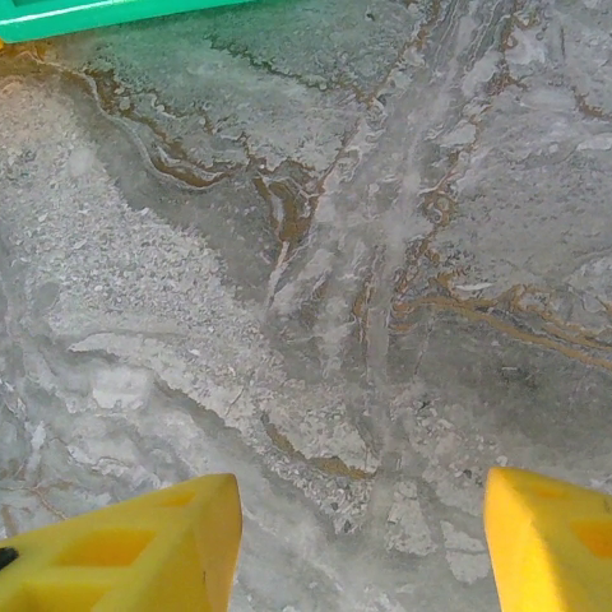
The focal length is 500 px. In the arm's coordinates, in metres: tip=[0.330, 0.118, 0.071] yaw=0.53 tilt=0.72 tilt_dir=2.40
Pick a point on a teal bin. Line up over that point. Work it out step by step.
Teal bin: pixel (14, 19)
Where the gripper would land: (409, 470)
Gap right in the picture ≈ -0.123 m
Gap up in the picture ≈ 0.148 m
Picture right, in the arm's axes = (cos(yaw), sin(yaw)) = (cos(0.53), sin(0.53)) = (0.863, 0.506)
Picture up, in the arm's axes = (-sin(yaw), cos(yaw)) = (-0.506, 0.863)
Move = gap right · picture right + gap up · picture up = -0.123 · (0.863, 0.506) + 0.148 · (-0.506, 0.863) = (-0.181, 0.065) m
New position = tip + move = (0.330, 0.118) + (-0.181, 0.065) = (0.149, 0.183) m
Length of the move = √((-0.181)² + 0.065²) = 0.192 m
Lined up before moving (within 0.02 m)? 0.192 ≥ 0.02, so no
